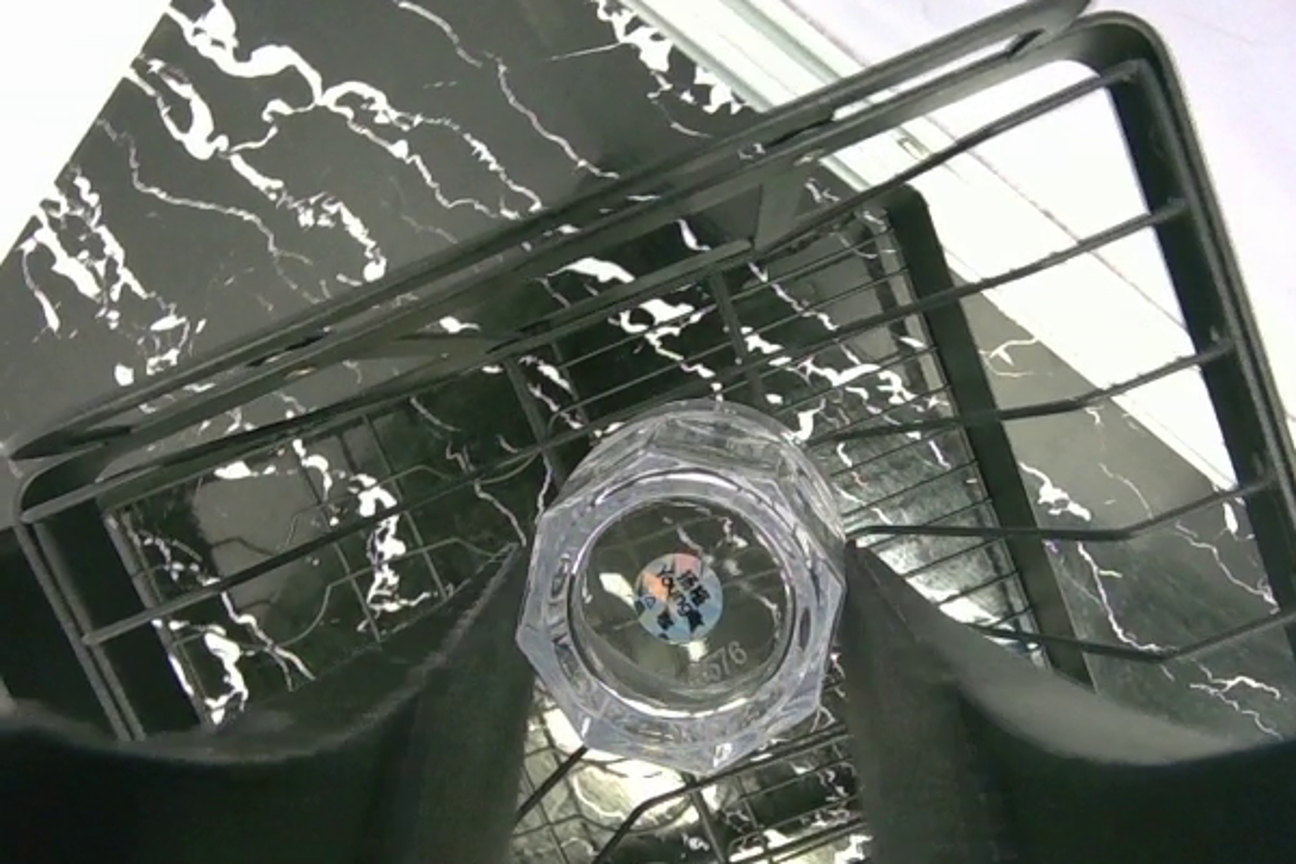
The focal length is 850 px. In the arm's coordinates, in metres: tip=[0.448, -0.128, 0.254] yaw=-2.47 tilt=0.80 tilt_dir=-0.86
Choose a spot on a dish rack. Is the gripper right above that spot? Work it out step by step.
Dish rack: at (251, 513)
Where the gripper would land: (692, 555)
Offset right in the image ≈ -0.223 m
Offset up in the image ≈ -0.023 m (measured parallel to the ground, though from here the point appears above the landing spot)
Image right, in the arm's axes = (cos(yaw), sin(yaw)) = (cos(-2.47), sin(-2.47)) = (-0.783, -0.622)
Image up, in the arm's axes = (-sin(yaw), cos(yaw)) = (0.622, -0.783)
Move = offset right * image right + offset up * image up = -0.223 * (-0.783, -0.622) + (-0.023) * (0.622, -0.783) = (0.160, 0.157) m
Target = tip + move = (0.448, -0.128) + (0.160, 0.157) = (0.608, 0.029) m
Length of the move = sqrt(0.160^2 + 0.157^2) = 0.224 m
Lined up (within 0.02 m)? 0.224 >= 0.02, so no
